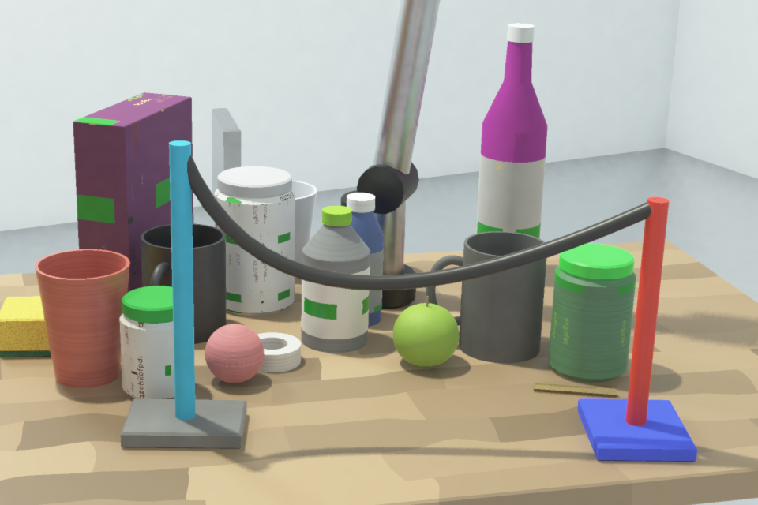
### In three-dimensional space, how far apart are the ball at 234,353 and the jar at 592,312? (Unit: centimeters)
34

### quick check: pixel 542,145 or the jar at 592,312 closer to cam?
jar at 592,312

### Work out how far pixel 661,46 is from pixel 722,111. (Unit: centimeters)
37

